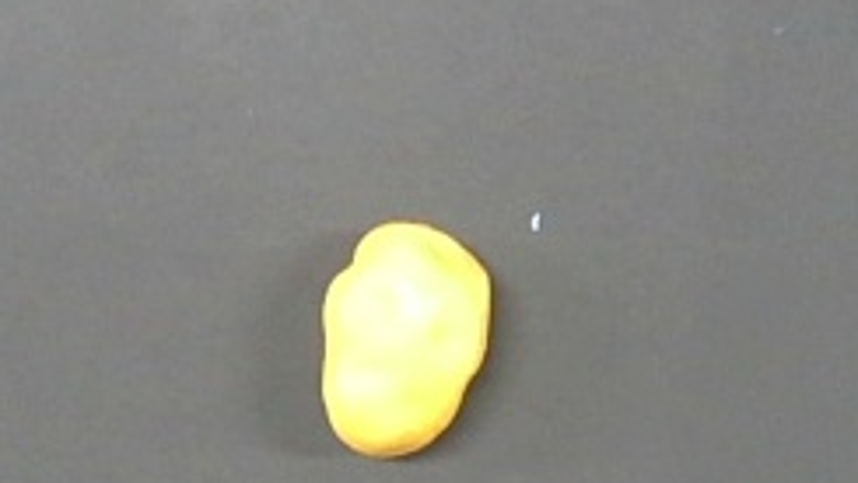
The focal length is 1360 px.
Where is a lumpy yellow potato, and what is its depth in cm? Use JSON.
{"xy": [407, 306], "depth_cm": 52.2}
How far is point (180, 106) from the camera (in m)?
0.567
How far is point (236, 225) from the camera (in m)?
0.572
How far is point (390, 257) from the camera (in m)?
0.531
